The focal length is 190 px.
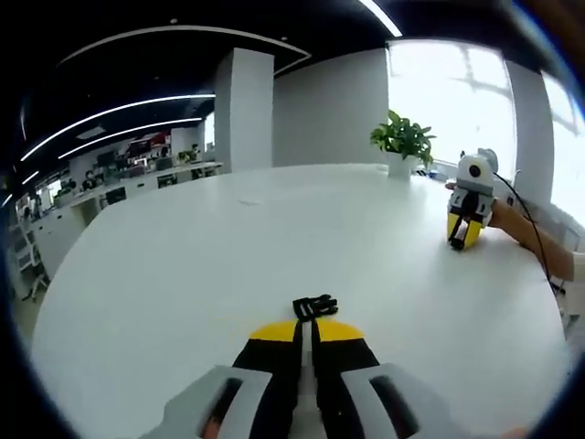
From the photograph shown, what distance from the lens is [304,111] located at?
112.12 inches

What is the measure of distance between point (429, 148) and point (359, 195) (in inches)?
28.67

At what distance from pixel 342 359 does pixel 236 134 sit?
2.745 metres

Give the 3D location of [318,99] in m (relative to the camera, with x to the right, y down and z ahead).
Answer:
(0.274, -2.126, 2.593)

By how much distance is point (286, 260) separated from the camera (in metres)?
0.198

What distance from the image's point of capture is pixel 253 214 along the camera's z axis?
0.324m

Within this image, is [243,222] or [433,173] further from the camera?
[433,173]

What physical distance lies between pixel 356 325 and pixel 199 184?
2.290ft

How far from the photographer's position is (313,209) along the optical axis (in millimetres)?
348

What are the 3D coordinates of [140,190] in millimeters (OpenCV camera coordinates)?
(-1669, -415, 1448)

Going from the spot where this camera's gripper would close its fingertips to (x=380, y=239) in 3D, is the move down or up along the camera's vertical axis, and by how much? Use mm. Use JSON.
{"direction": "up", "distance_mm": 39}

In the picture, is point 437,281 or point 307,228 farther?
point 307,228

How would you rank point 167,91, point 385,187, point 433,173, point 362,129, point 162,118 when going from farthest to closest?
point 162,118 → point 167,91 → point 362,129 → point 433,173 → point 385,187

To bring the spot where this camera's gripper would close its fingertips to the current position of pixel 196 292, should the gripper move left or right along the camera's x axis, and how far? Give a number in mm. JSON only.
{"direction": "left", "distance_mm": 89}

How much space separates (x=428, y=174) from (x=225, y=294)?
1505 millimetres

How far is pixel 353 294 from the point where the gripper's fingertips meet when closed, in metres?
0.052

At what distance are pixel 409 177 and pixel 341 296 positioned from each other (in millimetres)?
989

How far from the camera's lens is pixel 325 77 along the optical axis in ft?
7.706

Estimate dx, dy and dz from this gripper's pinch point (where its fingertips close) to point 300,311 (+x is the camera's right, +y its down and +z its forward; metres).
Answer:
(0.002, 0.006, 0.004)

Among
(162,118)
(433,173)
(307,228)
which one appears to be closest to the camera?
(307,228)

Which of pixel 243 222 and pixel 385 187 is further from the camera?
pixel 385 187

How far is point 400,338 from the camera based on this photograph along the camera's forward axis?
0.345 feet

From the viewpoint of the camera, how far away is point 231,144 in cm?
228.6

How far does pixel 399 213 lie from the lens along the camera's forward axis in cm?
34.6

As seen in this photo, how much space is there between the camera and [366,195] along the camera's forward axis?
46.7cm

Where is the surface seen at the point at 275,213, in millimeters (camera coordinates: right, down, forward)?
(-45, -30, 329)

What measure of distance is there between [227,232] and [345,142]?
271.1 cm
